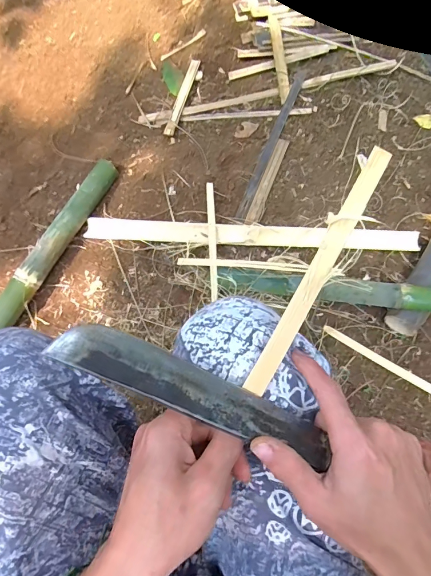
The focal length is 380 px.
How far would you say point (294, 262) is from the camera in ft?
2.61

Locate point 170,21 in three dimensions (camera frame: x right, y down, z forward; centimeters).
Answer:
(-13.5, -79.0, 111.3)

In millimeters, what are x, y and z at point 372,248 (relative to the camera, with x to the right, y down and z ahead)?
(343, -87, 821)

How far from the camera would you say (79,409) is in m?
0.33

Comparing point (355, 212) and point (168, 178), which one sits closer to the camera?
point (355, 212)

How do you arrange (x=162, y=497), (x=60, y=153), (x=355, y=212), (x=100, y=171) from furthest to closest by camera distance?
(x=60, y=153) > (x=100, y=171) > (x=355, y=212) > (x=162, y=497)

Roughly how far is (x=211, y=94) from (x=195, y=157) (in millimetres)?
211

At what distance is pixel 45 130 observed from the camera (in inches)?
40.56

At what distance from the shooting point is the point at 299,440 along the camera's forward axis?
287 mm

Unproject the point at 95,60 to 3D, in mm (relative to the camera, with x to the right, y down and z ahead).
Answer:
(-356, -676, 1116)

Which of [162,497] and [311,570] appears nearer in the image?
[162,497]

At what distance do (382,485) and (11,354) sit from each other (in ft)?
0.97

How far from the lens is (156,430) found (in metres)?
0.26

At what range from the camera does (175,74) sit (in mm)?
1023

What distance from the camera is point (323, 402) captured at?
11.05 inches

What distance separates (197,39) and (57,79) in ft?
1.38

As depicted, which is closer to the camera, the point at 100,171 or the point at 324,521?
the point at 324,521

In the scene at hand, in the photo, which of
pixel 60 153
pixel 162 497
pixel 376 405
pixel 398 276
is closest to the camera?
pixel 162 497

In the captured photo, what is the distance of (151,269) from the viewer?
0.85m

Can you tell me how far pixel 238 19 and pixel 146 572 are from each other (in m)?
1.19

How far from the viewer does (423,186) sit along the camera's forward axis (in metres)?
0.90

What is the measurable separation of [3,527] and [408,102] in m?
1.16

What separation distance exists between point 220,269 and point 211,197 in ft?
0.60
